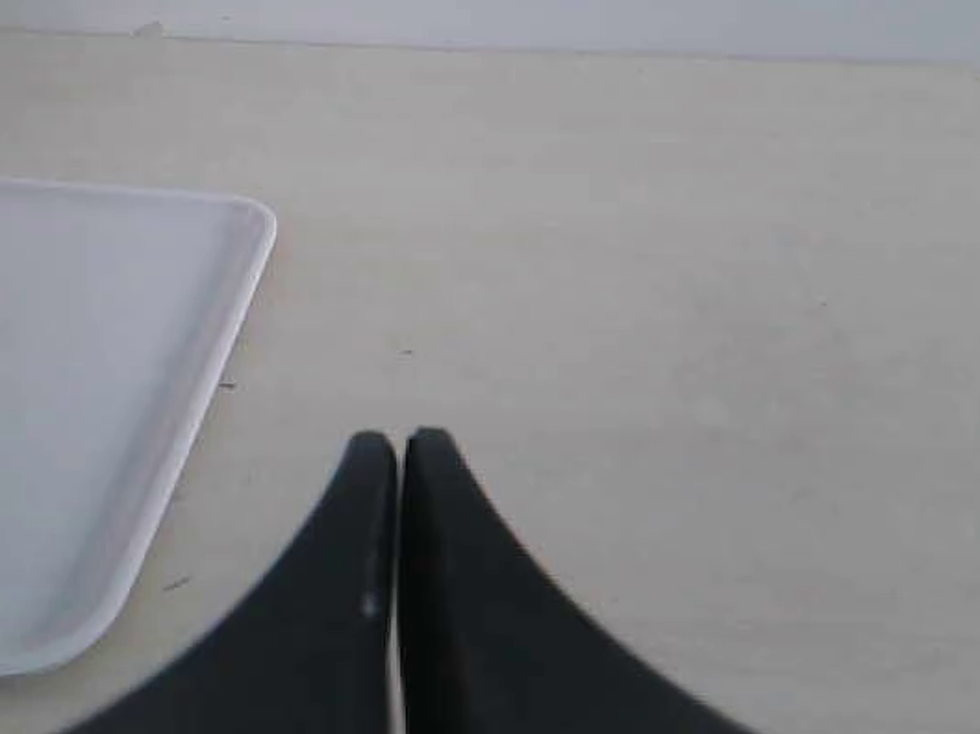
tool tip to the tray near [6, 404], distance please
[cm] Roughly is fine. Leave out the unit.
Answer: 30
